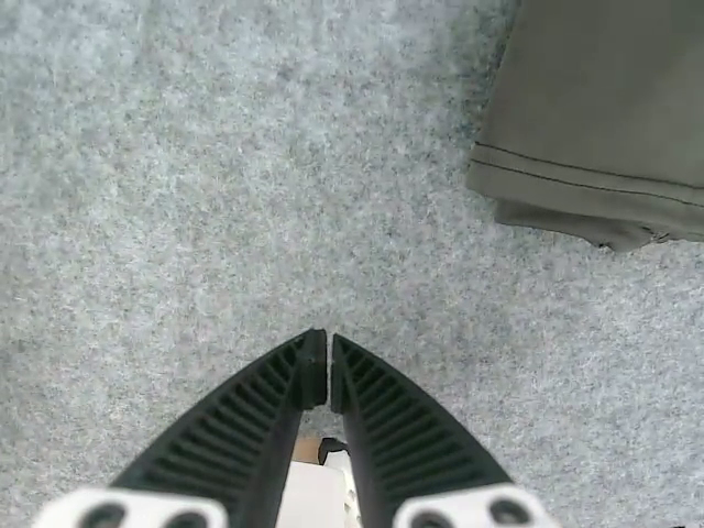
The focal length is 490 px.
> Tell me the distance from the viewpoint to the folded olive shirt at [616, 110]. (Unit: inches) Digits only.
7.6
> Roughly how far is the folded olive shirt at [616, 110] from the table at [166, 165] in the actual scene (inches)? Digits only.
7.4
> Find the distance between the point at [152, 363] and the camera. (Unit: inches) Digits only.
9.9
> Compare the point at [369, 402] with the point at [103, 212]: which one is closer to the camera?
point at [369, 402]
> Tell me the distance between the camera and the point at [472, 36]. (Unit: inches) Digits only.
8.0
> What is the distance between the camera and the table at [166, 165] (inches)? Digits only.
8.7
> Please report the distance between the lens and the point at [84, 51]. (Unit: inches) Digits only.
8.1
